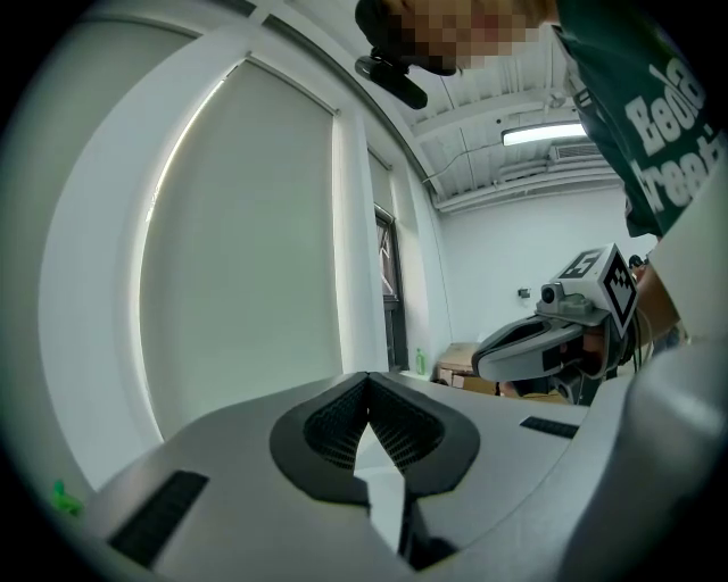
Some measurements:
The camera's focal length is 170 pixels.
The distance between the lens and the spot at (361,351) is 30.6in.
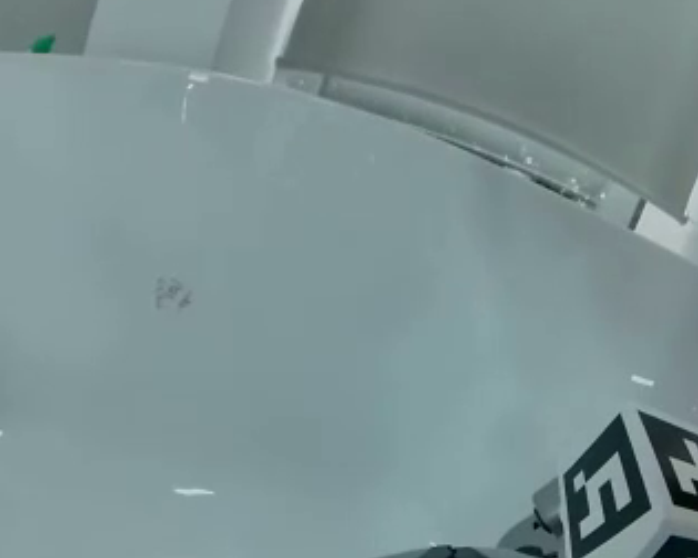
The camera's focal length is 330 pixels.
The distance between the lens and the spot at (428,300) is 11.6in.
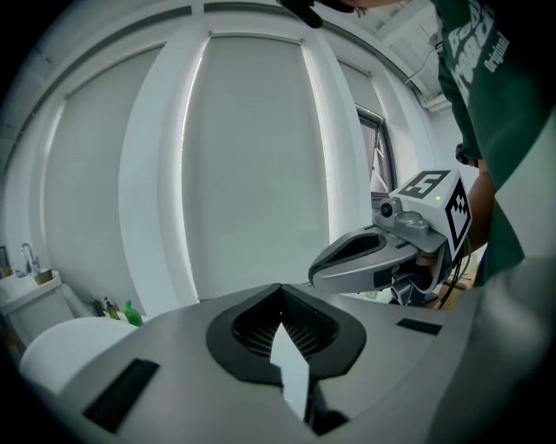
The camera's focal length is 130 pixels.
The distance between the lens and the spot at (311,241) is 27.0in.
